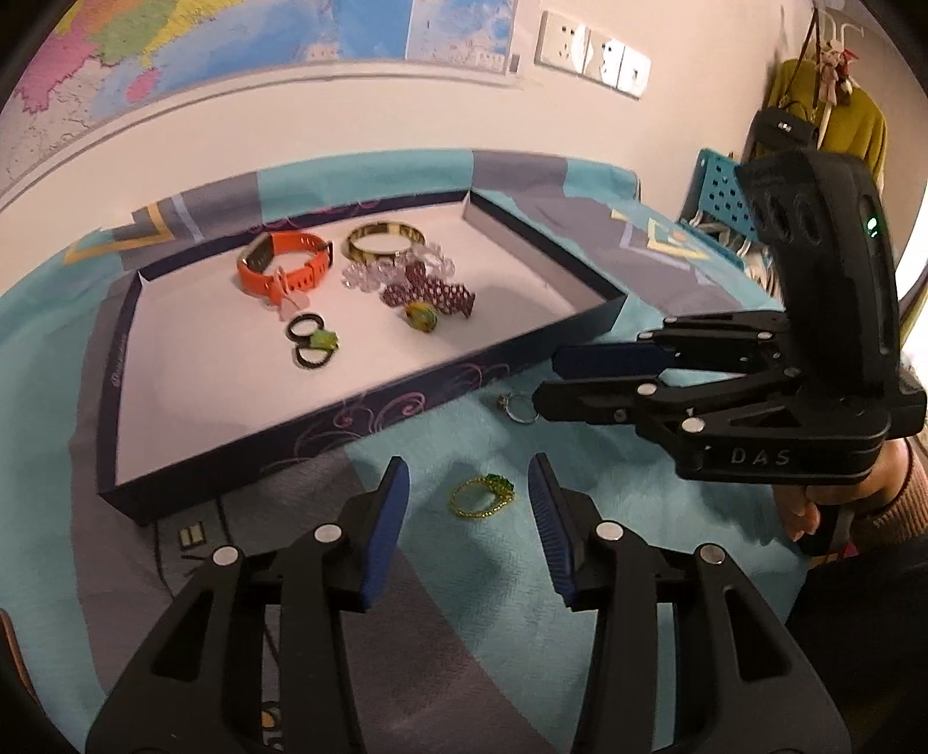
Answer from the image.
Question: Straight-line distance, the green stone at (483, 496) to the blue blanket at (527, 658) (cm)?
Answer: about 6.9 cm

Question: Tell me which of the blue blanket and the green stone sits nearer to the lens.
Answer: the blue blanket

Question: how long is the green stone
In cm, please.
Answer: about 2.8 cm

